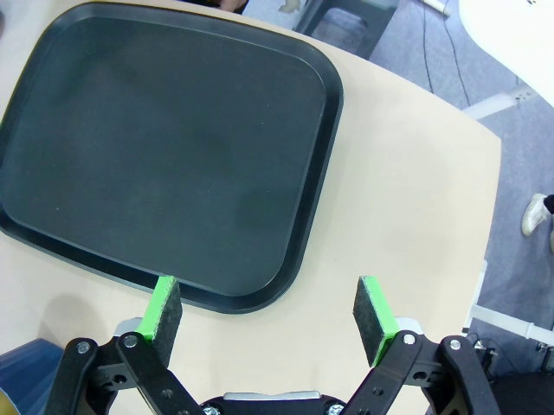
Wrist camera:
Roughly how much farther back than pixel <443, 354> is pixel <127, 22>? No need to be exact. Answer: 171 millimeters.
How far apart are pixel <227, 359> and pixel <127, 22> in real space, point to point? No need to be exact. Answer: 361 millimeters.
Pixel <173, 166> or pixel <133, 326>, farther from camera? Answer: Pixel <173, 166>.
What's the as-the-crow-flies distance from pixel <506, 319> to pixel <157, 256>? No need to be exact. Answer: 1317 millimeters.
